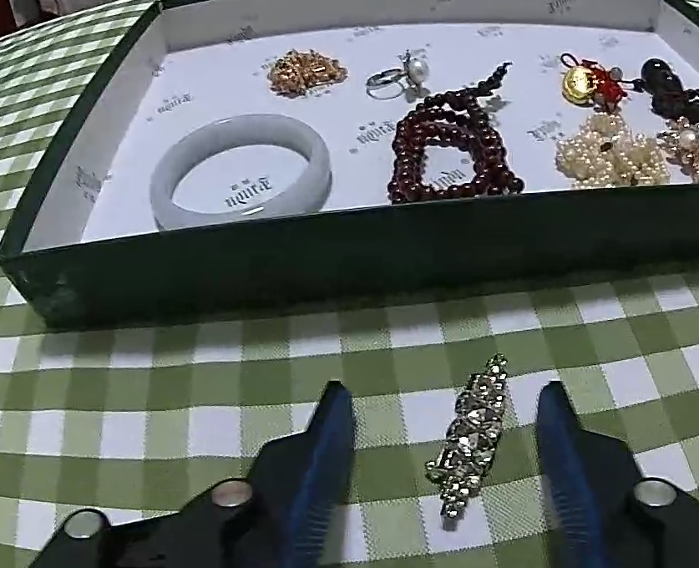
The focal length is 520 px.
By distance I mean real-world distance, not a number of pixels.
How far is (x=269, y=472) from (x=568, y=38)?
29.1 centimetres

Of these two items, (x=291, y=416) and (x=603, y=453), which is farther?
(x=291, y=416)

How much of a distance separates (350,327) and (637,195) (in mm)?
90

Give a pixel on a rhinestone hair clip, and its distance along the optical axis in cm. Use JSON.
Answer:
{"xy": [468, 440], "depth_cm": 12.0}

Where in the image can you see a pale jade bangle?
[242,171]

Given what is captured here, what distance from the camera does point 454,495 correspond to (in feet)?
0.371

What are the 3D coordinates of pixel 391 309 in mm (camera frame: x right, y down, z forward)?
(12, 7, 151)

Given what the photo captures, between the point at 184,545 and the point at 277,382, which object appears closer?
the point at 184,545

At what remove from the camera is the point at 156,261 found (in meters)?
0.133

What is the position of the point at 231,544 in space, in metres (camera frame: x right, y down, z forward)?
(-0.020, 0.040, 0.072)

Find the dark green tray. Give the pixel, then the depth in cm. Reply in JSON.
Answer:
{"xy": [430, 248], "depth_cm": 13.8}

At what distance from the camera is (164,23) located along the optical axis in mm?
271

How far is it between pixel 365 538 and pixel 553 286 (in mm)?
94

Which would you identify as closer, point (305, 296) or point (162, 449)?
point (162, 449)

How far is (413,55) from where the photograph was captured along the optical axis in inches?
9.95

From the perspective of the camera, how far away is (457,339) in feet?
0.468

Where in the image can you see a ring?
(392, 81)

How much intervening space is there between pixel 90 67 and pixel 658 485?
0.367 m

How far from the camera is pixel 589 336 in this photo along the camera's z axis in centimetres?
13.9

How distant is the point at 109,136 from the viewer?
210mm

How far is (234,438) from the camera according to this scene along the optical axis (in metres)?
0.129
